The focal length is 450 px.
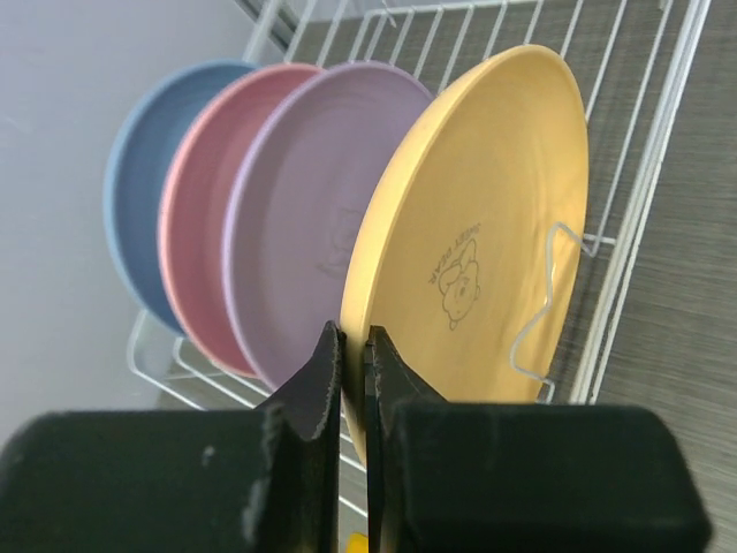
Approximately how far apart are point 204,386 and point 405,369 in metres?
0.40

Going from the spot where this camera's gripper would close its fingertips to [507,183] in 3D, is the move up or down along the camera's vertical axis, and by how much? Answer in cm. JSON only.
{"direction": "up", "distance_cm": 6.1}

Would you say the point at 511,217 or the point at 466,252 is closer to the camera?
the point at 466,252

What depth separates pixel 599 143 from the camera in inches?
12.58

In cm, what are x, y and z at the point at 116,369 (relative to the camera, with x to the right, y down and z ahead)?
(-25.8, 9.2, 45.9)

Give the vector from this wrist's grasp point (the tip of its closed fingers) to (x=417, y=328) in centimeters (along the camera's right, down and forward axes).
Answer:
(2.2, 0.1, 2.5)

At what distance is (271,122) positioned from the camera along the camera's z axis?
201mm

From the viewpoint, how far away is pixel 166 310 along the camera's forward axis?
28.7cm

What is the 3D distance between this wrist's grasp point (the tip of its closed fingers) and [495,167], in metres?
0.10

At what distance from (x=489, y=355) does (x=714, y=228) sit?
0.17 meters

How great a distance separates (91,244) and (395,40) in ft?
1.14

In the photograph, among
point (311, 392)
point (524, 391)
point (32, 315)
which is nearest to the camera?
point (311, 392)

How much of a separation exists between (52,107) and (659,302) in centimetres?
47.6

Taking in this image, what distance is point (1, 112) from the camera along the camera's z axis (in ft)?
1.12

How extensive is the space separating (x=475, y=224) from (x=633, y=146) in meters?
0.19

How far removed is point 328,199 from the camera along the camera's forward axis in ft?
0.85

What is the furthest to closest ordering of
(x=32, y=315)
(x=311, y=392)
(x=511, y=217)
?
(x=32, y=315) > (x=511, y=217) > (x=311, y=392)

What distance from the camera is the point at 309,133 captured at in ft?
0.75

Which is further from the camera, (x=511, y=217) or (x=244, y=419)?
(x=511, y=217)

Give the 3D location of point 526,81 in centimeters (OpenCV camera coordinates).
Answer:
(6.2, -7.7, 17.6)

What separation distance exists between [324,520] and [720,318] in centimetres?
29.0

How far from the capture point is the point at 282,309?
9.51 inches

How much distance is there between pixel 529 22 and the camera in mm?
371

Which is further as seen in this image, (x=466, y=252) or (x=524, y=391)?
(x=524, y=391)

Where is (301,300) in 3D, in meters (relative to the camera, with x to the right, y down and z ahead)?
(-0.038, 0.012, 0.253)

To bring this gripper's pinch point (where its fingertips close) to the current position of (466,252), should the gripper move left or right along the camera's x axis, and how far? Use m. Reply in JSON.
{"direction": "right", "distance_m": 0.044}

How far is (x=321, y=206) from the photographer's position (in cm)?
25.6
